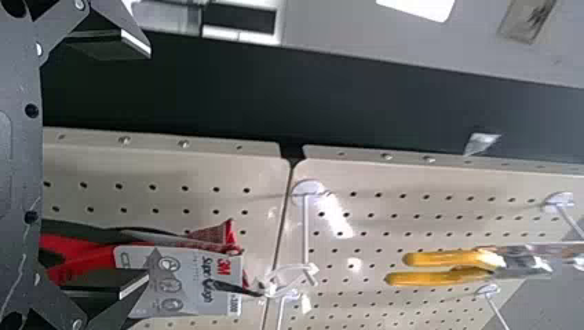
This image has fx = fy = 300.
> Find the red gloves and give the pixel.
x=76, y=250
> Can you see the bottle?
No.
